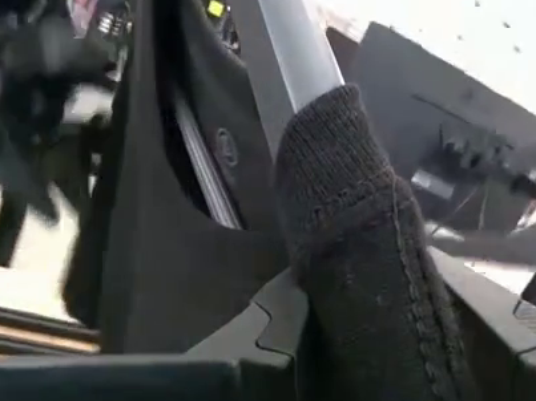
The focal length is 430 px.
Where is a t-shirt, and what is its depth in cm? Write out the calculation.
Pixel: (363, 246)
Opposite edges: (304, 286), (426, 252)
Size in the image = sqrt((426 - 304)^2 + (286 - 252)^2) = 127 px
Actual size: about 2.3 cm
Depth = focal length * actual size / size in the image = 430 * 2.3 / 127 = 7.8 cm
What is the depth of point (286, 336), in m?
0.062
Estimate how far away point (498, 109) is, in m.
1.072
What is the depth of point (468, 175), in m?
1.065
